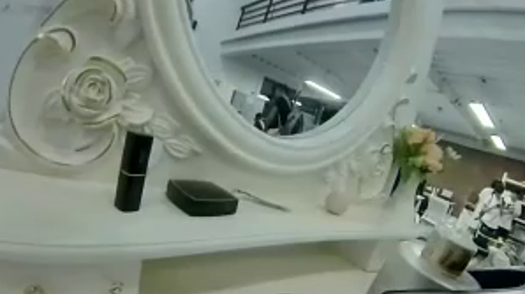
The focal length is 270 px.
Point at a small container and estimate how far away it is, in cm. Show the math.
Position in the image: (198, 196)
Endpoints: (168, 198), (235, 198)
Apparent span = 235 − 168 = 67 px
Physical span ≈ 7.4 cm
Depth = focal length × physical span ÷ apparent span = 270 × 7.4 ÷ 67 = 29.8 cm
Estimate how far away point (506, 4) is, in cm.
186.0
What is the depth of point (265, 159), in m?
0.37
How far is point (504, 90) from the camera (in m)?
3.22
